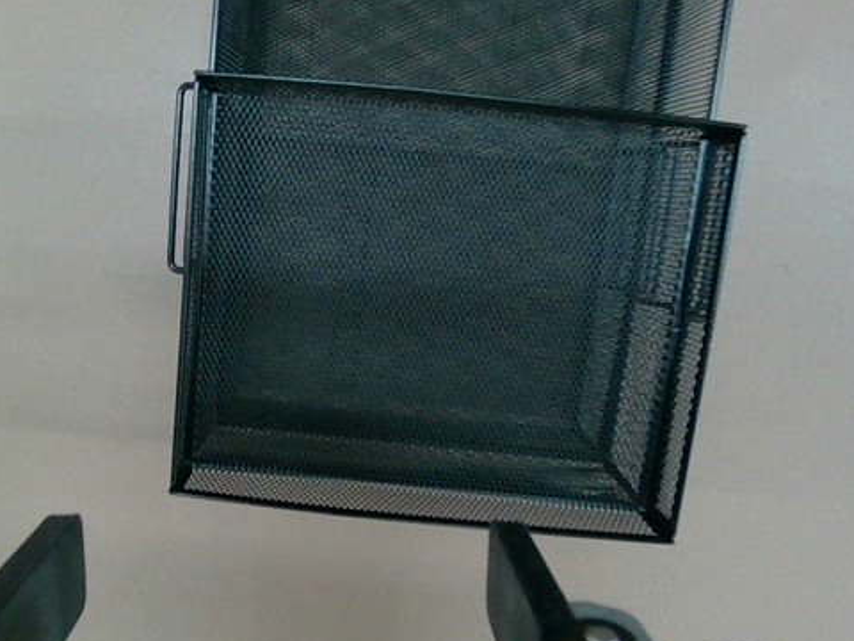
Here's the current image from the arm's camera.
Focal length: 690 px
**Does the TCP fall short of the organizer at column 465, row 170 after 610 mm along its heading? Write 1 for yes and 0 for no.**
0

**Estimate the sideways and vertical offset of the organizer at column 465, row 170 from the gripper's line of sight.**
Shift it 98 mm to the right and 100 mm up.

